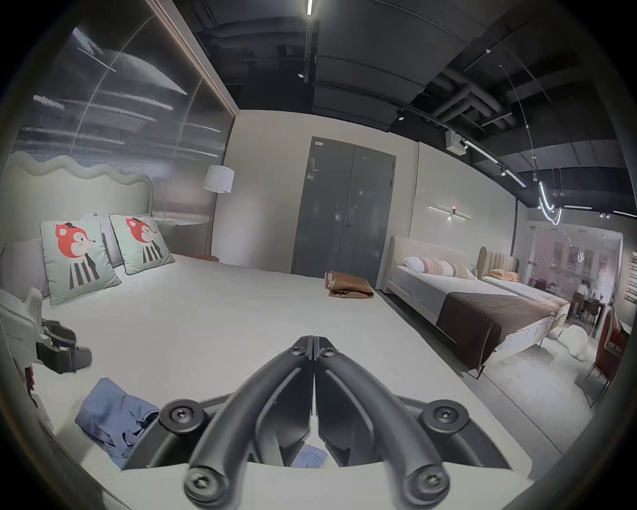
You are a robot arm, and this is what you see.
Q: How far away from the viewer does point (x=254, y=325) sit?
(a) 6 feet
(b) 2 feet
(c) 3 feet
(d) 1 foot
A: (b)
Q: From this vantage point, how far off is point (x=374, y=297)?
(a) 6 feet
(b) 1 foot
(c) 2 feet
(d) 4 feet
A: (d)
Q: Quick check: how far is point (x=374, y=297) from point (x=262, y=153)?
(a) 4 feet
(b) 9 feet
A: (b)
